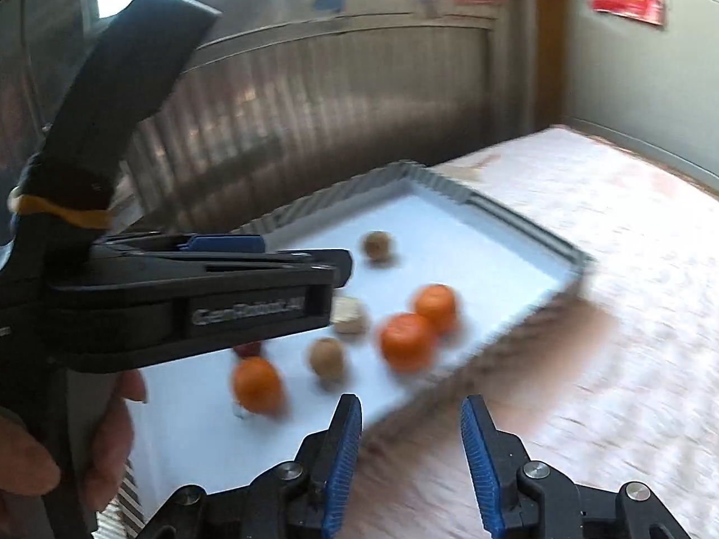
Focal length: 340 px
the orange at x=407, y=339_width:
31 mm
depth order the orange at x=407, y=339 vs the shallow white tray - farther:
the shallow white tray
